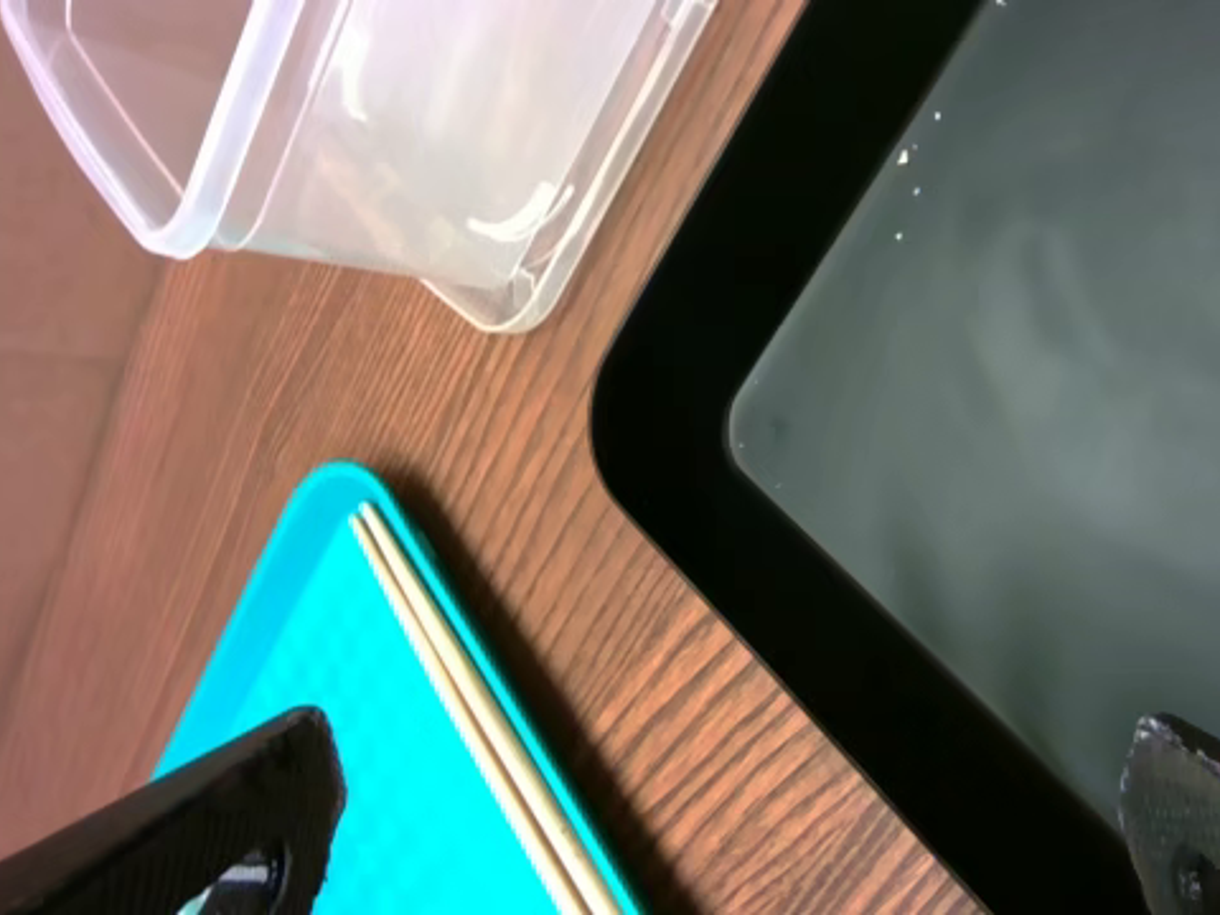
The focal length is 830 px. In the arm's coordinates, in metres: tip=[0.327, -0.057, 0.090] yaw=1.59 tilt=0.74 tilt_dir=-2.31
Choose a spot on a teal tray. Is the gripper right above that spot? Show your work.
Teal tray: pixel (313, 649)
Where the gripper would land: (985, 637)
Offset right in the picture ≈ -0.269 m
Offset up in the picture ≈ -0.032 m
Picture right, in the arm's axes = (cos(yaw), sin(yaw)) = (cos(1.59), sin(1.59)) = (-0.019, 1.000)
Picture up, in the arm's axes = (-sin(yaw), cos(yaw)) = (-1.000, -0.019)
Move = offset right × picture right + offset up × picture up = -0.269 × (-0.019, 1.000) + (-0.032) × (-1.000, -0.019) = (0.037, -0.268) m
Goal = tip + move = (0.327, -0.057) + (0.037, -0.268) = (0.364, -0.325) m
Length of the move = √(0.037² + (-0.268)²) = 0.271 m
Lined up (within 0.02 m)? 0.271 ≥ 0.02, so no
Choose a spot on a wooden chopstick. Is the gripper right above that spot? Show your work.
Wooden chopstick: pixel (466, 677)
Where the gripper would land: (985, 637)
Offset right in the picture ≈ -0.164 m
Offset up in the picture ≈ -0.028 m
Picture right, in the arm's axes = (cos(yaw), sin(yaw)) = (cos(1.59), sin(1.59)) = (-0.019, 1.000)
Picture up, in the arm's axes = (-sin(yaw), cos(yaw)) = (-1.000, -0.019)
Move = offset right × picture right + offset up × picture up = -0.164 × (-0.019, 1.000) + (-0.028) × (-1.000, -0.019) = (0.031, -0.163) m
Goal = tip + move = (0.327, -0.057) + (0.031, -0.163) = (0.358, -0.220) m
Length of the move = √(0.031² + (-0.163)²) = 0.166 m
Lined up (within 0.02 m)? 0.166 ≥ 0.02, so no
